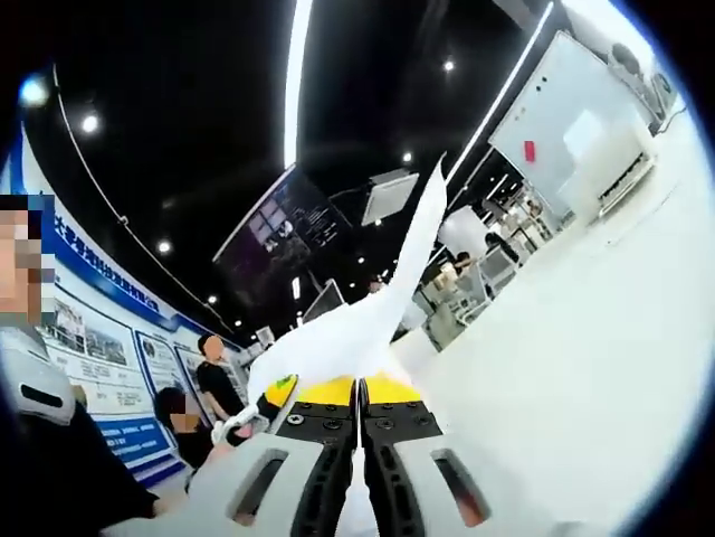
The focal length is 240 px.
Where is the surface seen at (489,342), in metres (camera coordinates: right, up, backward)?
(0.264, -0.142, -0.402)

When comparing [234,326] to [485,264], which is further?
[234,326]

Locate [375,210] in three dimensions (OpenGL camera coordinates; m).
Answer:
(0.285, 0.968, -3.656)

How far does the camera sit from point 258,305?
0.930 metres

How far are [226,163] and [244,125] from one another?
0.449m

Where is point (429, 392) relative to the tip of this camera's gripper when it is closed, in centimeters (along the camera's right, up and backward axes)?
(12.3, -17.0, -25.8)

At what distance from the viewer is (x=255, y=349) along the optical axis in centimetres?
419.3

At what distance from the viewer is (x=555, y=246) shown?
62.3 cm

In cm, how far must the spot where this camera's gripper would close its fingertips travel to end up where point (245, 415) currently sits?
20.1

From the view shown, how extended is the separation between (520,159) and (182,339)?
3.644 m

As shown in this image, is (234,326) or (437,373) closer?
(437,373)

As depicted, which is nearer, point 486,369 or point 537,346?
point 537,346

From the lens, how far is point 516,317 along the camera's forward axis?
1.338 feet

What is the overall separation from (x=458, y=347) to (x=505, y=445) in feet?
1.433

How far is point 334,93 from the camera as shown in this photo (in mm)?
1892

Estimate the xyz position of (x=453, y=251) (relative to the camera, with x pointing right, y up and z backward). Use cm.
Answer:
(264.4, 57.1, -616.5)

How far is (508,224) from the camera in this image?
3.009 metres

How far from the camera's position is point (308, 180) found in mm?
820

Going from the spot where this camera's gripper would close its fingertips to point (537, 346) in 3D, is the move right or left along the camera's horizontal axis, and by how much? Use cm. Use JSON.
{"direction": "right", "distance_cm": 23.3}

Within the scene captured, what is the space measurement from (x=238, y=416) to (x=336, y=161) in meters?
3.005

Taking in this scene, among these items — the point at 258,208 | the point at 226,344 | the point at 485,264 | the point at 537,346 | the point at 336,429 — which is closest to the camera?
the point at 336,429

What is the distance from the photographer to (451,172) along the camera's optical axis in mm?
4249

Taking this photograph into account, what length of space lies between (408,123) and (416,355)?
2.886m

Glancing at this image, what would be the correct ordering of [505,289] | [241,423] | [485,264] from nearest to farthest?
1. [241,423]
2. [505,289]
3. [485,264]

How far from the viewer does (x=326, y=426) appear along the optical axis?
6.8 centimetres

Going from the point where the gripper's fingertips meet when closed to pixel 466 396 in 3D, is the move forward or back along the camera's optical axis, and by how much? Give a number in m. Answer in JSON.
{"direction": "forward", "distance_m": 0.143}

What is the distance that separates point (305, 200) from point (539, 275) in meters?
0.818
